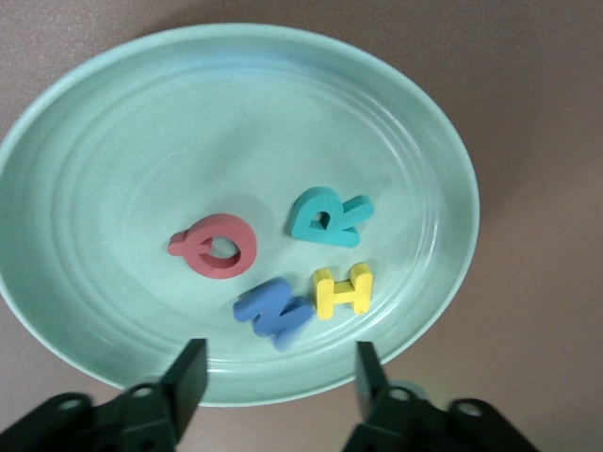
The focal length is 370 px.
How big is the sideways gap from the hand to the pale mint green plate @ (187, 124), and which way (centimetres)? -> 3.4 centimeters left, approximately.
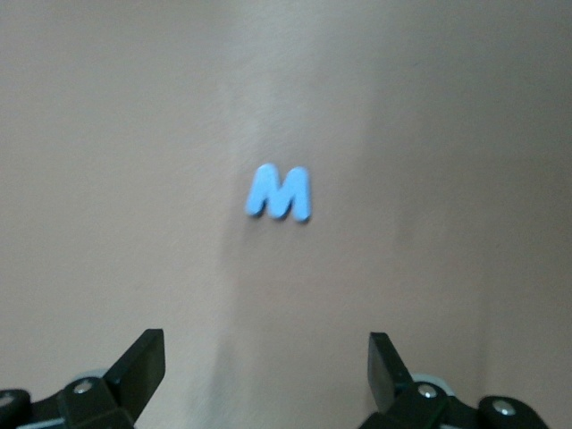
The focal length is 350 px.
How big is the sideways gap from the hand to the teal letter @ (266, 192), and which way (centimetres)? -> 0.3 centimeters left, approximately.
